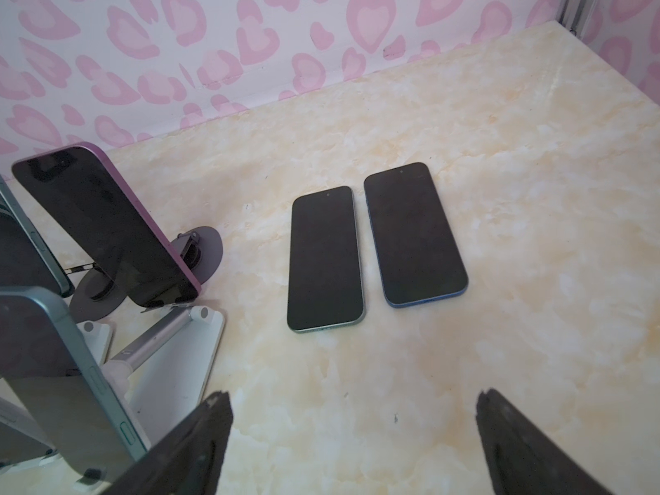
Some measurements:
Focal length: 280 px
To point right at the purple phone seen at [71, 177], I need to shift 20 cm to the left and 4 cm up.
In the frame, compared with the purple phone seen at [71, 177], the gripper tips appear lower.
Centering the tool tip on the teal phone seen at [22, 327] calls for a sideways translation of 17 cm to the left.
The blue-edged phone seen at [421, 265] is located 17 cm from the end effector's fingertips.
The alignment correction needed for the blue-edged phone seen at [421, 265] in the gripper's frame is 6 cm to the right and 4 cm down.
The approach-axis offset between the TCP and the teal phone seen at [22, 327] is 5 cm.
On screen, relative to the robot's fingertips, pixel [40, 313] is higher.
